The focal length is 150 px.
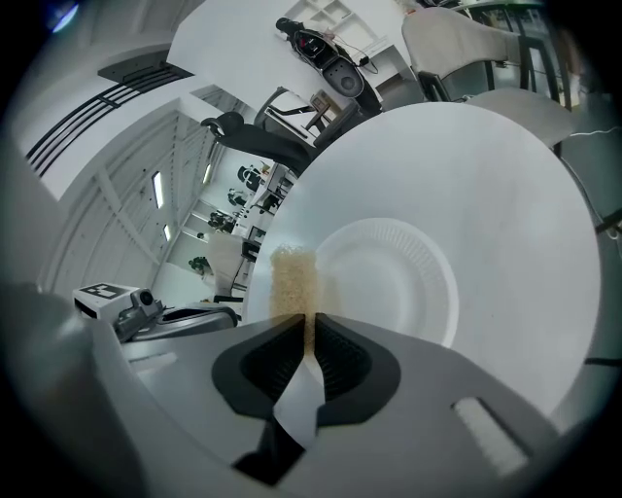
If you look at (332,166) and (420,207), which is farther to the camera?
(332,166)

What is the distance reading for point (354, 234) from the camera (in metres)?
0.167

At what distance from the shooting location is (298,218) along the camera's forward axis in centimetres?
30.9

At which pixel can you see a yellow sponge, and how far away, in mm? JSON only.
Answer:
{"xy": [291, 281], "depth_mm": 127}

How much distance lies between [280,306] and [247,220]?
4.529 m

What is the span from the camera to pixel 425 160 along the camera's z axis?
4.69 inches

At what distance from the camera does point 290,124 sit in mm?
1377

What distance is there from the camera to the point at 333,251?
0.190 m

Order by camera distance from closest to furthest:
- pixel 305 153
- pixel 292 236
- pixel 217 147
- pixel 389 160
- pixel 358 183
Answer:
1. pixel 389 160
2. pixel 358 183
3. pixel 292 236
4. pixel 305 153
5. pixel 217 147

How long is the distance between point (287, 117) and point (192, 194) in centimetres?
527.0

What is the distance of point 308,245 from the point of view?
0.251m

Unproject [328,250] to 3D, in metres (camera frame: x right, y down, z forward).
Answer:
(0.026, 0.006, 0.197)

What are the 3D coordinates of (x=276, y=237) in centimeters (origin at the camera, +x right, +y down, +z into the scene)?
(-8.2, -2.0, 35.6)

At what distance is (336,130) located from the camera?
1.629 feet

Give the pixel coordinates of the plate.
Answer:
(398, 283)

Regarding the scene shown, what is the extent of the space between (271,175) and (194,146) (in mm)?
3448

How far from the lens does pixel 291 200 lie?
36.3cm

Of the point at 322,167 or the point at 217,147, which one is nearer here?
the point at 322,167

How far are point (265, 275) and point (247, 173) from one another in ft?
7.988
